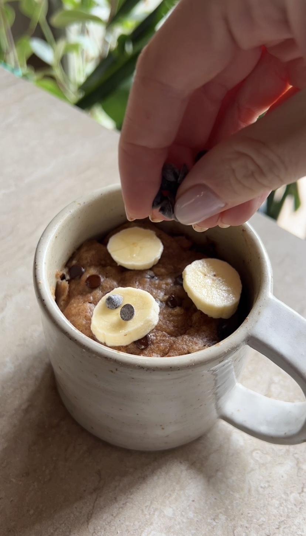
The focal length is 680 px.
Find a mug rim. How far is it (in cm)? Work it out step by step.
Location: (120, 355)
Opposite edges: (33, 271), (249, 336)
Size in the image = sqrt((249 - 33)^2 + (336 - 271)^2) = 226 px
Physical size ≈ 8.3 cm
Depth = focal length * physical size / size in the image = 680 * 8.3 / 226 = 25.0 cm
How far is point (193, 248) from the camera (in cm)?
32.2
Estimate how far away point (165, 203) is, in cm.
28.3
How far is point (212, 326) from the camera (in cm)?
28.7
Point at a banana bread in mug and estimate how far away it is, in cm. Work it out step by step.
Location: (145, 292)
Opposite edges: (58, 275), (247, 313)
Size in the image = sqrt((247 - 58)^2 + (313 - 275)^2) = 193 px
Physical size ≈ 8.3 cm
Depth = focal length * physical size / size in the image = 680 * 8.3 / 193 = 29.2 cm
